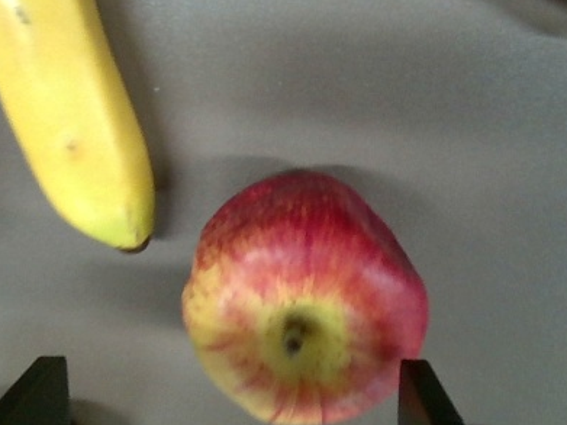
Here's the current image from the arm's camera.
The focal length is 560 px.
Determine the lateral and vertical displacement of the end effector required to align it with the banana near (45, 42) in the tool frame. (Unit: centimeters)
Go 5.1cm left and 10.0cm up.
How far sideways, vertically and forward or back is the apple near (305, 302) from the tool tip? (Unit: centimeters)
The apple near (305, 302) is 2.0cm right, 3.2cm up and 1.7cm back.
What's the distance to the banana near (45, 42) from the camera position? (Unit: centimeters)
15.5cm.
